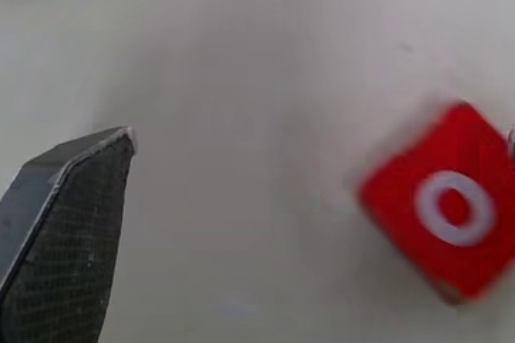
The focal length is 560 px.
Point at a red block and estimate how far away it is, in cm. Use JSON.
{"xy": [447, 198], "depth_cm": 11.2}
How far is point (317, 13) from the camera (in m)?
0.133
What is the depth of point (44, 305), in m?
0.065
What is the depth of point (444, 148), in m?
0.117
